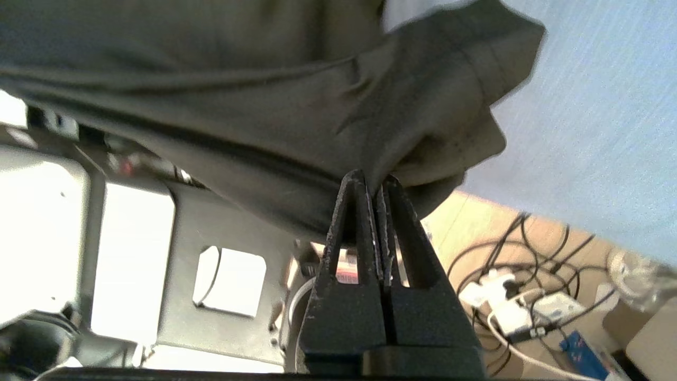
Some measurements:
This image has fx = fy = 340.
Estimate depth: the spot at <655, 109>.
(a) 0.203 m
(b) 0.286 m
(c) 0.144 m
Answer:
a
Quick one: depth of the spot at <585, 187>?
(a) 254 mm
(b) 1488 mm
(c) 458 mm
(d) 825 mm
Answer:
a
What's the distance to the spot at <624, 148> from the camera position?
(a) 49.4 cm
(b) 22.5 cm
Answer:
b
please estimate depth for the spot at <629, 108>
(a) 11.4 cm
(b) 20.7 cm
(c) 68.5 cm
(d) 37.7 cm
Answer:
b
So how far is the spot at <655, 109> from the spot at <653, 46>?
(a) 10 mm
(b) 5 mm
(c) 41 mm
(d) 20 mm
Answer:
c
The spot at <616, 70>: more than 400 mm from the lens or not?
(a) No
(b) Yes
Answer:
a
